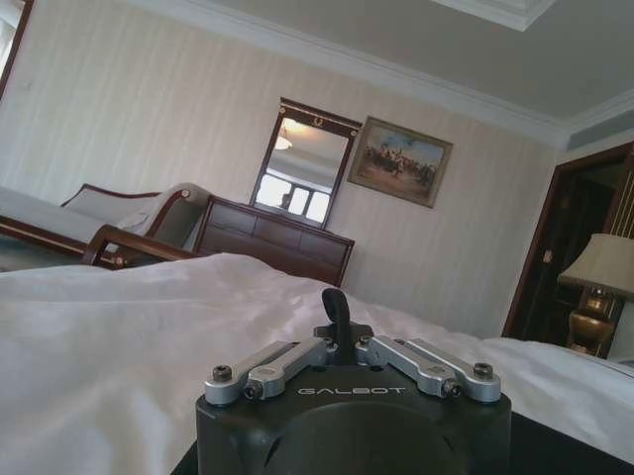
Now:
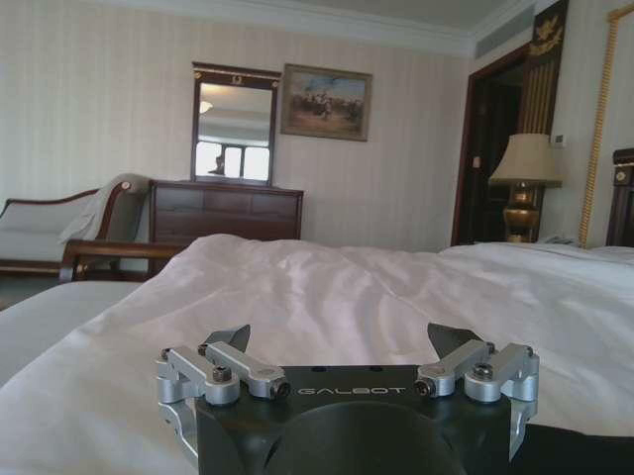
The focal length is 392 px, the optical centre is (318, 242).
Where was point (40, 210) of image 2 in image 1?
[107, 199]
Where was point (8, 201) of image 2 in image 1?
[84, 185]
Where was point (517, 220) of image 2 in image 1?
[585, 329]
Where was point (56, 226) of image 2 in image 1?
[114, 217]
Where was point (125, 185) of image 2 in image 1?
[185, 193]
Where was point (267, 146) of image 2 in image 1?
[332, 191]
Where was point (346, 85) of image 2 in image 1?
[424, 149]
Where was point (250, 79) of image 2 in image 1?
[330, 124]
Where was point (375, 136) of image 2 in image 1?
[442, 205]
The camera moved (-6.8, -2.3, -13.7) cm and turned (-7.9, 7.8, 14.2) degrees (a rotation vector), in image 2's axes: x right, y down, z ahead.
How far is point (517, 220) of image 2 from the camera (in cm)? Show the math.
In image 1: (585, 329)
Lens distortion: small
With the camera's turn undone = (585, 329) rotated by (7.9, -7.8, -14.2) degrees = (517, 214)
Disparity in y = 214 - 220 = -6 px, too small to triangulate
Estimated depth ≈ 251.6 cm
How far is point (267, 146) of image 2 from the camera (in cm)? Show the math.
In image 1: (332, 191)
Lens distortion: small
With the camera's turn undone = (332, 191) rotated by (7.9, -7.8, -14.2) degrees = (258, 139)
Disparity in x = 258 - 267 = -9 px, too small to triangulate
Estimated depth ≈ 344.2 cm
